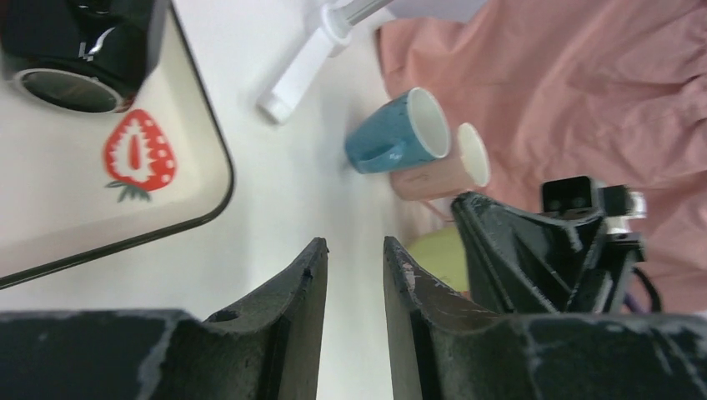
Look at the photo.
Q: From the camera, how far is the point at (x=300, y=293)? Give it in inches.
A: 3.5 in
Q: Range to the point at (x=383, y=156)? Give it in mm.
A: 366 mm
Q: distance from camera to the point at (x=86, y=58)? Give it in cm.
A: 18.2 cm
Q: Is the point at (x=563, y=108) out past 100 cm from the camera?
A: no
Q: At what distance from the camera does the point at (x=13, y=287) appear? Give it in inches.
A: 7.3 in
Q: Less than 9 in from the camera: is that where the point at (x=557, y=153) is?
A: no
